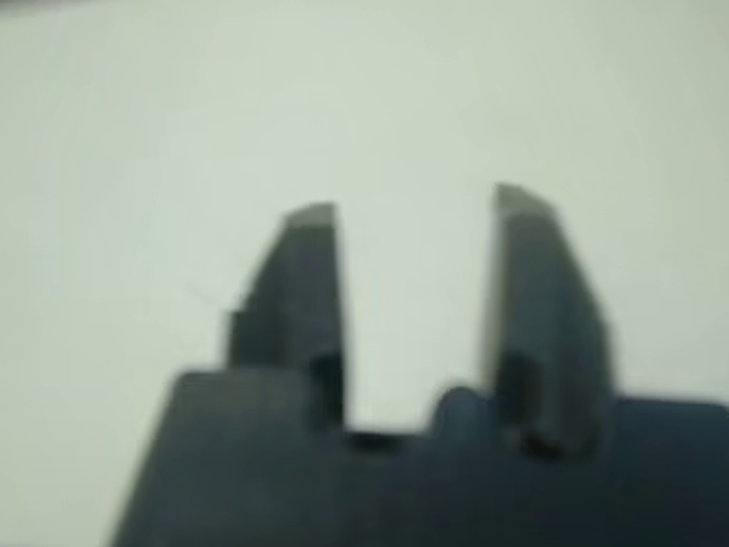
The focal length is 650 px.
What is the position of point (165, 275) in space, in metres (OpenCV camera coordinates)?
(-0.082, 0.001, 0.276)

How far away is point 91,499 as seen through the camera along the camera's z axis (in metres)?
0.199

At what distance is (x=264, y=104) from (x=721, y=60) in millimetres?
309

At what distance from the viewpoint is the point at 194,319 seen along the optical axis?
256 millimetres

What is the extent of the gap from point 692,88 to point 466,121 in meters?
0.153

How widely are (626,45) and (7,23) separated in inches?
18.00

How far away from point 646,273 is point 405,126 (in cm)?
16.6

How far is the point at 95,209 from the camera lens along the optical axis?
0.315m

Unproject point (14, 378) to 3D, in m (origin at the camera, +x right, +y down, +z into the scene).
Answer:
(-0.122, 0.037, 0.237)

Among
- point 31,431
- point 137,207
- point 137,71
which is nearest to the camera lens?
point 31,431

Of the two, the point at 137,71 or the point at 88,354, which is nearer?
the point at 88,354

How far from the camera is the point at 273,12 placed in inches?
20.26

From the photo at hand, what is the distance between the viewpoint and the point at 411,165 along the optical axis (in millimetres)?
338

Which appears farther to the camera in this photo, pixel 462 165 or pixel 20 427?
pixel 462 165

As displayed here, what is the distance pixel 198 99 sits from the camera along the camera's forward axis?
0.401 m

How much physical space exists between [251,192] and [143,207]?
0.050 meters

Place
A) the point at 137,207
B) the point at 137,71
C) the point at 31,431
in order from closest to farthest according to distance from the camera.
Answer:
the point at 31,431
the point at 137,207
the point at 137,71

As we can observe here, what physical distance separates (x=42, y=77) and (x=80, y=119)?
0.231 feet

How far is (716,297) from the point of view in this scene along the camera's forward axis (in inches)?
9.95

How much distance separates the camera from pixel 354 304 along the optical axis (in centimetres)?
25.9

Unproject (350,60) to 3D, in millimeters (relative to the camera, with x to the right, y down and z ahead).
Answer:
(-9, -145, 441)

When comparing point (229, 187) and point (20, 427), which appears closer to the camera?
point (20, 427)

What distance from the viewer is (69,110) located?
0.393 meters
